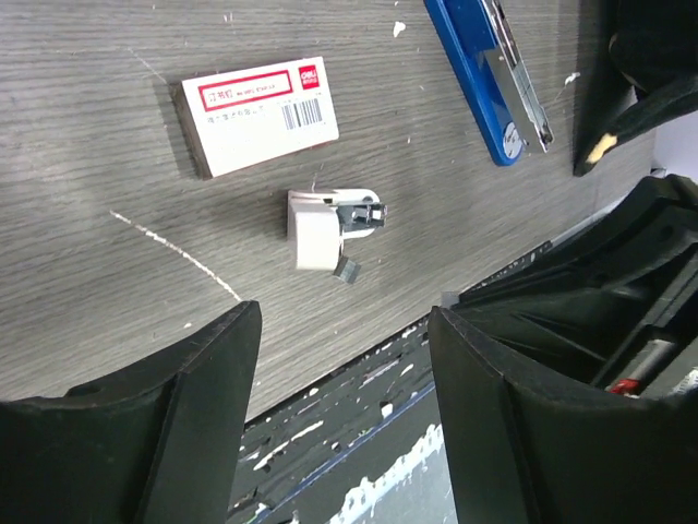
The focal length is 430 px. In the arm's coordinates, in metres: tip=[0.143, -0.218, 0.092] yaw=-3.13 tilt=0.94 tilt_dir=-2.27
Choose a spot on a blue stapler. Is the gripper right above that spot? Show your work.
Blue stapler: pixel (473, 30)
Where the gripper would land: (233, 270)
Gap right in the image ≈ 0.149 m
Gap up in the image ≈ 0.131 m
Image right, in the arm's axes = (cos(yaw), sin(yaw)) = (cos(-3.13), sin(-3.13)) = (-1.000, -0.012)
Image up, in the arm's axes = (-sin(yaw), cos(yaw)) = (0.012, -1.000)
Move = gap right * image right + gap up * image up = 0.149 * (-1.000, -0.012) + 0.131 * (0.012, -1.000) = (-0.147, -0.133) m
Target = tip + move = (0.143, -0.218) + (-0.147, -0.133) = (-0.004, -0.351) m
Length of the move = sqrt((-0.147)^2 + (-0.133)^2) = 0.198 m
Lined up (within 0.02 m)? 0.198 >= 0.02, so no
